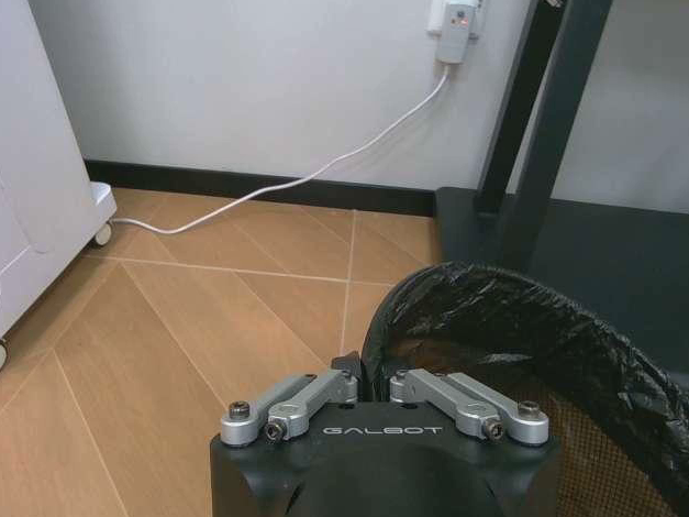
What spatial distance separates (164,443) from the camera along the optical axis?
50.4 centimetres

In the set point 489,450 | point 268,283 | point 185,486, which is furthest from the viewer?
point 268,283

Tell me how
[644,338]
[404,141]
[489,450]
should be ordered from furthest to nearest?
[404,141], [644,338], [489,450]

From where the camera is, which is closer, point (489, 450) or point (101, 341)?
point (489, 450)

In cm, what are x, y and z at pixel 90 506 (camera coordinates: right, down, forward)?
(-26.5, 25.9, 44.5)

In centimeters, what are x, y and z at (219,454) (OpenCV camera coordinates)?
(-4.0, 6.3, 13.8)

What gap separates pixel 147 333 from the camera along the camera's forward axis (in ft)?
2.08

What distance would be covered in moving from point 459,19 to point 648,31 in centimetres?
31.3

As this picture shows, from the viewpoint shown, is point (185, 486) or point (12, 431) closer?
point (185, 486)

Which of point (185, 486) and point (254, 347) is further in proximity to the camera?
point (254, 347)

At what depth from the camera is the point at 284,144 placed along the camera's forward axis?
0.87 meters

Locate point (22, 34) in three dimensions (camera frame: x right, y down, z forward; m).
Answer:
(-0.396, -0.275, 0.537)

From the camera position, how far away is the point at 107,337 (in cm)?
62.5

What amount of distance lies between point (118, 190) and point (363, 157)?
53.3 centimetres

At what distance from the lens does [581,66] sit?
483 mm

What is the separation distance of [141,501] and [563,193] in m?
0.88

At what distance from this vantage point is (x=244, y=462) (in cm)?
13.2

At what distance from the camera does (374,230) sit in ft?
2.91

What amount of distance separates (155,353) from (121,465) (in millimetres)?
161

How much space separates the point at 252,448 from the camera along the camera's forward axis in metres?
0.14

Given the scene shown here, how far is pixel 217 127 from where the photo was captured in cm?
85.7

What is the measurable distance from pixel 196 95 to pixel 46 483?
65.8 cm

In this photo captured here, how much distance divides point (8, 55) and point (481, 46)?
0.68 m
